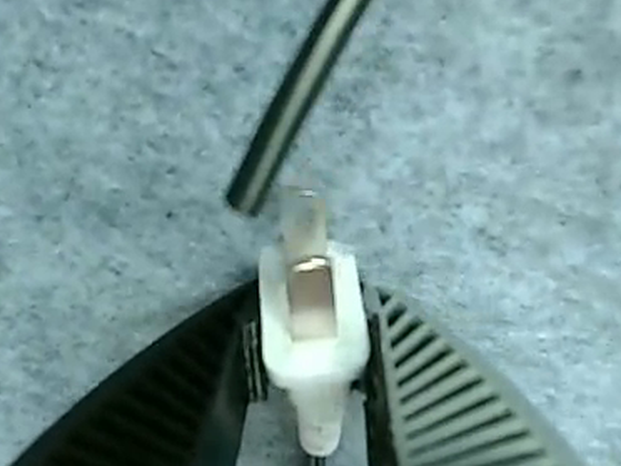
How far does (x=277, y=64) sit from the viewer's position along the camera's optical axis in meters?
0.106

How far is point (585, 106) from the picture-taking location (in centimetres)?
10.8

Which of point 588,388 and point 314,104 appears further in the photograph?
point 588,388

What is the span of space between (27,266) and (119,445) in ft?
0.149

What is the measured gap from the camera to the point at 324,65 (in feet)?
0.342

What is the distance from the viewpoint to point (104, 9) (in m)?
0.103

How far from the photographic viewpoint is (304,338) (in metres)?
0.116

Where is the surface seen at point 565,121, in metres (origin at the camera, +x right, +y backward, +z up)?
(0.037, -0.109, 0.016)

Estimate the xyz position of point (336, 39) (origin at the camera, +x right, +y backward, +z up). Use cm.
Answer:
(0.4, -10.2, 2.6)

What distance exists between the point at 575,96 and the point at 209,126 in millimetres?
53

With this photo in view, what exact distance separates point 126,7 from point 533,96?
5.9 cm

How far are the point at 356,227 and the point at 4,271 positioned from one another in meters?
0.060

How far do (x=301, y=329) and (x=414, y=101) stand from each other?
0.126 ft

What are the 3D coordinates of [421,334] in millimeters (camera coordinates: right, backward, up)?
(17, -113, -15)

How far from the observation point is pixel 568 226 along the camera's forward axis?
0.389 ft

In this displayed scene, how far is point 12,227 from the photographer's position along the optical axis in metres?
0.124

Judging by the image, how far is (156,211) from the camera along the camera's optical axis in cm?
11.9

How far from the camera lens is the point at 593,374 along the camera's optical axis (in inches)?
5.31

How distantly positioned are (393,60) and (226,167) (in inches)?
1.17
